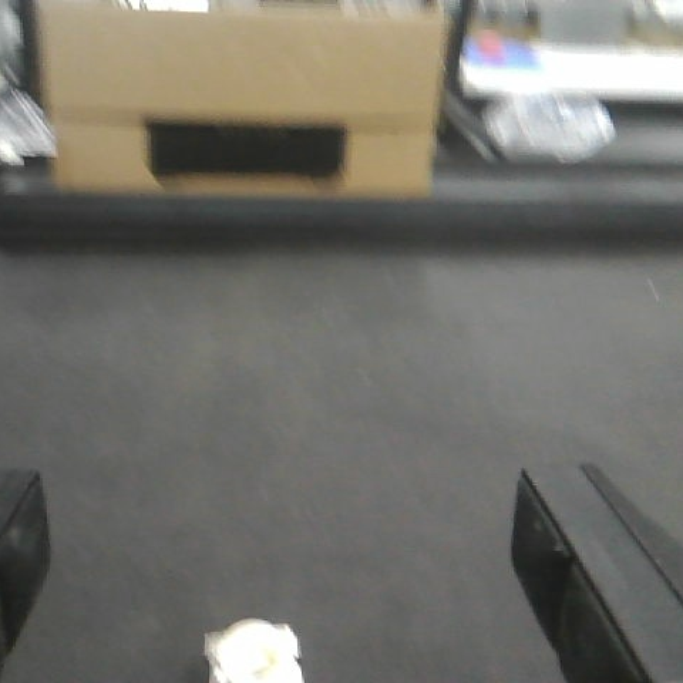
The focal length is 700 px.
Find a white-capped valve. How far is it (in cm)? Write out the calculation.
Pixel: (253, 652)
Opposite edges: (204, 650), (299, 650)
Span in pixels = 299 − 204 = 95 px
Real span ≈ 5.0 cm
Distance from the camera = focal length × real span / span in pixels = 700 × 5.0 / 95 = 36.8 cm
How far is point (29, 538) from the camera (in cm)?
9.9
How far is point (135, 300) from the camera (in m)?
0.800
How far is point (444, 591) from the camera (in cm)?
47.4
